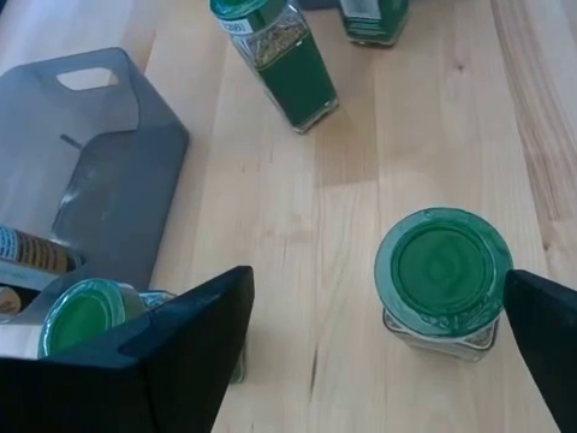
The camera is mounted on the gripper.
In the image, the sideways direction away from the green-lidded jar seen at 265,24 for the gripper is right.
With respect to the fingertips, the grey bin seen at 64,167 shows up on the left side of the frame.
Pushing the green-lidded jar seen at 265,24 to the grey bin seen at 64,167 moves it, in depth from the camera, farther
